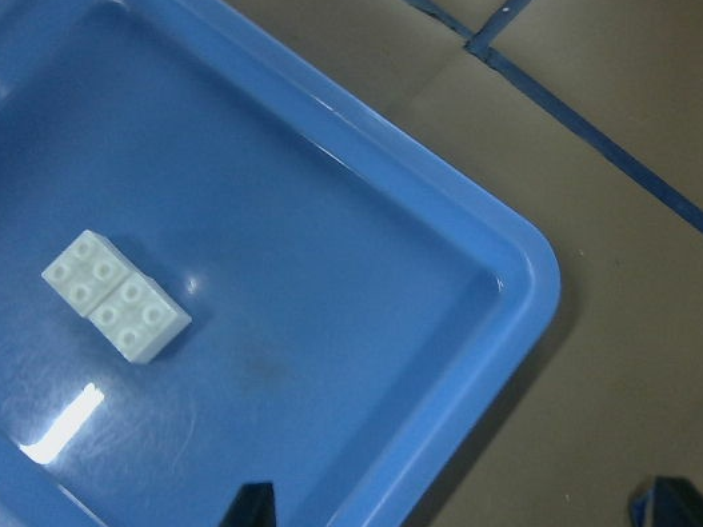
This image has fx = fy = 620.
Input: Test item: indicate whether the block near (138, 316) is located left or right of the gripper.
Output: Should be left.
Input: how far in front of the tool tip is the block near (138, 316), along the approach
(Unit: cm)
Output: 14.4 cm ahead.
